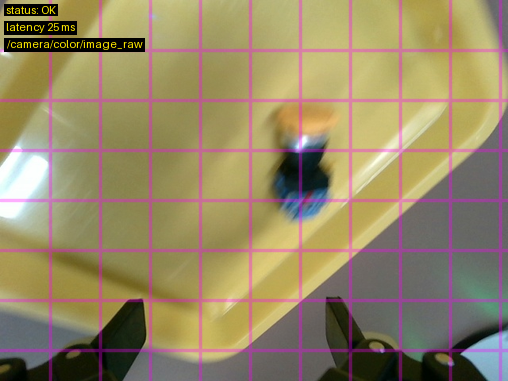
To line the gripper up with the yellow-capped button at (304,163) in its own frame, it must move 7.4cm up.
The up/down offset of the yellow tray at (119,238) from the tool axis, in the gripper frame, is 1.7cm up.
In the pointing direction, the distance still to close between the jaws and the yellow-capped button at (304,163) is 4.3cm.
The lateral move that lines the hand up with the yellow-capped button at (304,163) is 4.3cm right.
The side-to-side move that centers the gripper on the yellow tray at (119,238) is 9.0cm left.
